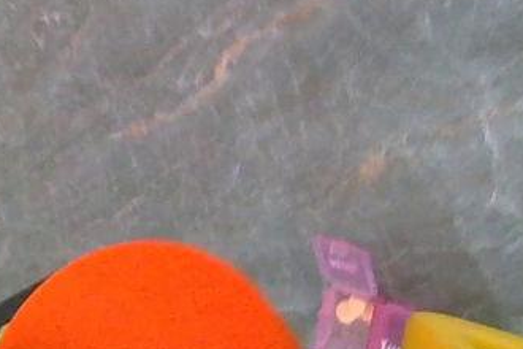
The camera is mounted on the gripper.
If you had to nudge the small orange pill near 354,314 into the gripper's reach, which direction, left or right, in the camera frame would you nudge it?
Left

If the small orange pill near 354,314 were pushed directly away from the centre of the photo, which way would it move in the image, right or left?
Right

